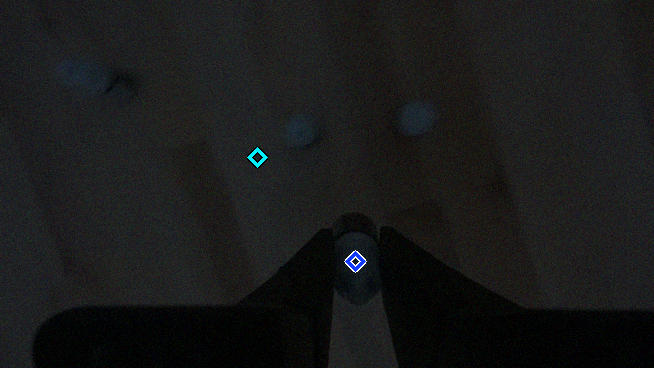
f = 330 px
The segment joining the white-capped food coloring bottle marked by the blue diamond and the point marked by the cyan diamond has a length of 14 cm.
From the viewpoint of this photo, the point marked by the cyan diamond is 21 cm away.
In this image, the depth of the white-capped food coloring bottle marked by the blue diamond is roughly 9 cm.
